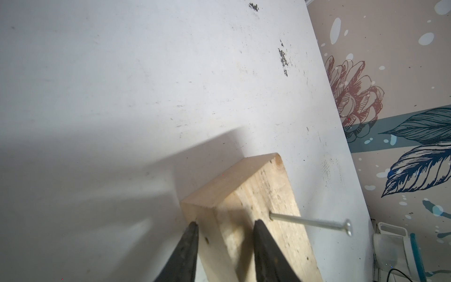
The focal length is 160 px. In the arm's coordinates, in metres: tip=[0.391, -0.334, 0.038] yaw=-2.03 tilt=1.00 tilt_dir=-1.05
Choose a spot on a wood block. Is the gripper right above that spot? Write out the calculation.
Wood block: at (256, 195)
Going straight down, the gripper lands at: (224, 227)
Offset right in the picture ~ 0.017 m
Offset up in the picture ~ 0.017 m
Picture right, in the arm's axes = (cos(yaw), sin(yaw)) = (cos(-2.03), sin(-2.03)) = (-0.443, -0.896)
Picture up, in the arm's axes = (-sin(yaw), cos(yaw)) = (0.896, -0.443)
Move = offset right * picture right + offset up * picture up = 0.017 * (-0.443, -0.896) + 0.017 * (0.896, -0.443) = (0.008, -0.023) m
Goal = tip + move = (0.391, -0.334) + (0.008, -0.023) = (0.399, -0.357) m
Length of the move = sqrt(0.008**2 + (-0.023)**2) = 0.024 m
Lined up (within 0.02 m)? 0.024 >= 0.02, so no
